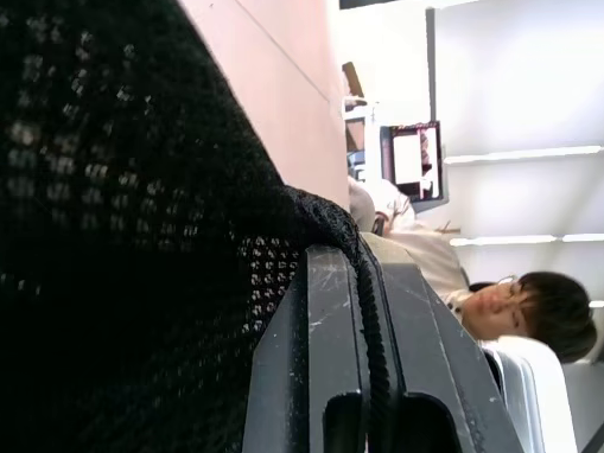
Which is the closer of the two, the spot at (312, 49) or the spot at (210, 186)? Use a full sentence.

Comparing the spot at (312, 49) and the spot at (210, 186), the smaller distance from the camera belongs to the spot at (210, 186).

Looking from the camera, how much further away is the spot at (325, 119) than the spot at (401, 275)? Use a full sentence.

Along the viewing axis, the spot at (325, 119) lies beyond the spot at (401, 275) by 19.2 in.

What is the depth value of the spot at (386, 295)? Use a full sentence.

From the look of it, the spot at (386, 295) is 2.7 in from the camera.

